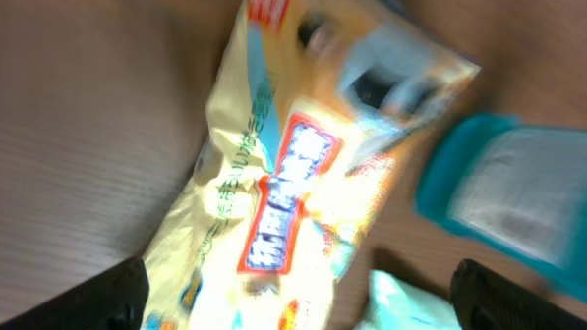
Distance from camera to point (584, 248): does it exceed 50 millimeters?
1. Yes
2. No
1
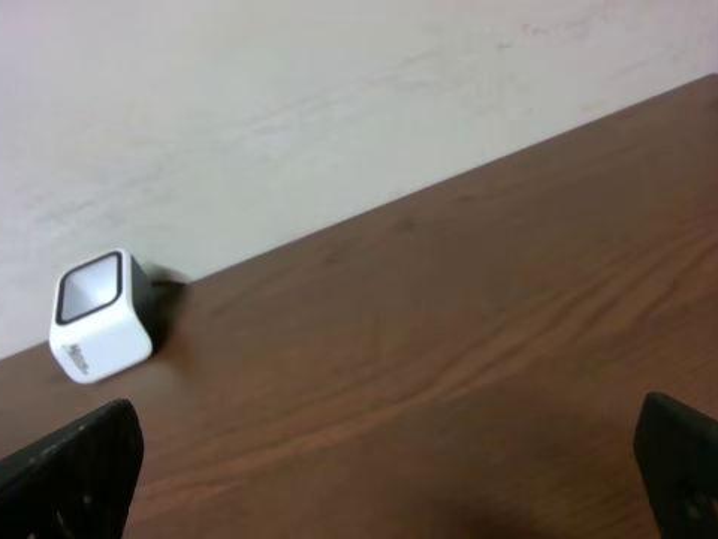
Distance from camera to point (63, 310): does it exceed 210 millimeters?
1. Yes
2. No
1
